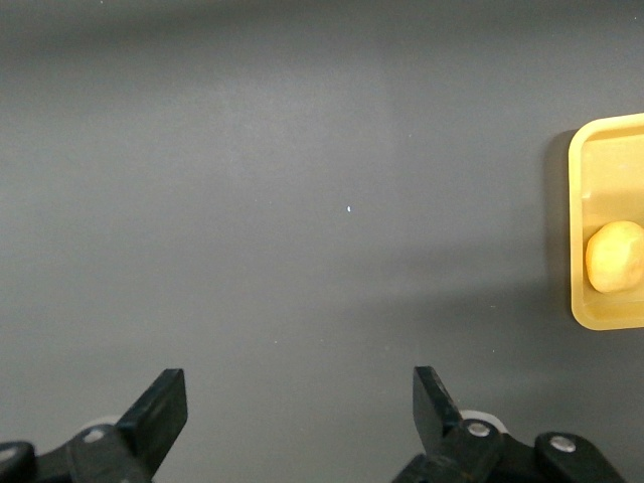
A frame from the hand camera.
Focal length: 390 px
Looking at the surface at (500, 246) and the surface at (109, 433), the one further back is the surface at (500, 246).
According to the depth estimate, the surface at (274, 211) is 53.4 cm from the camera.
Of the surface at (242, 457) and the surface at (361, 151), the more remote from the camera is the surface at (242, 457).
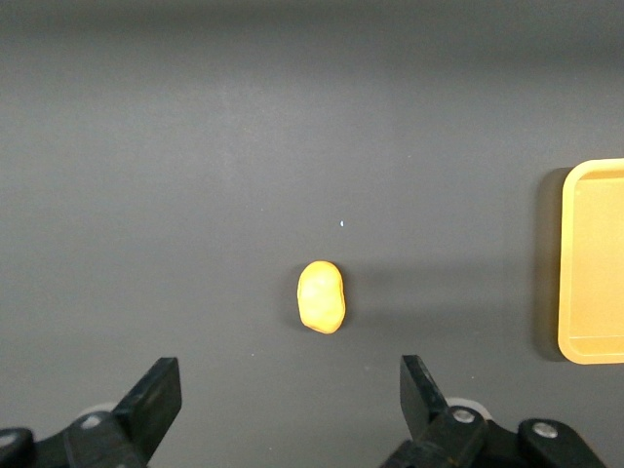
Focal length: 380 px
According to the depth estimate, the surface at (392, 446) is 53.6 cm from the camera.
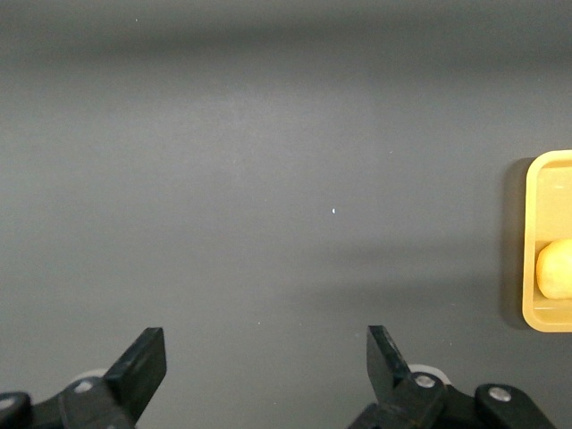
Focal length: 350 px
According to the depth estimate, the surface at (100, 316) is 58.8 cm from the camera.
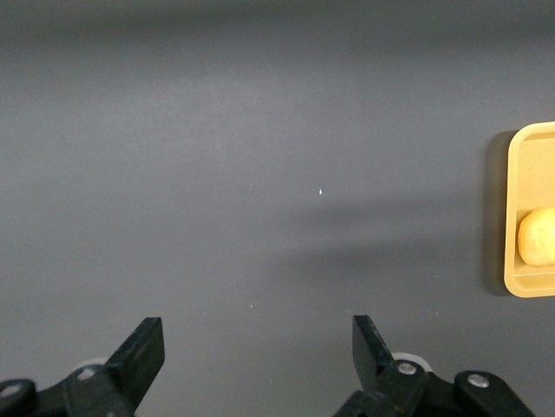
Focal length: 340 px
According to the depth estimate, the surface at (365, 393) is 8.9 cm from the camera.
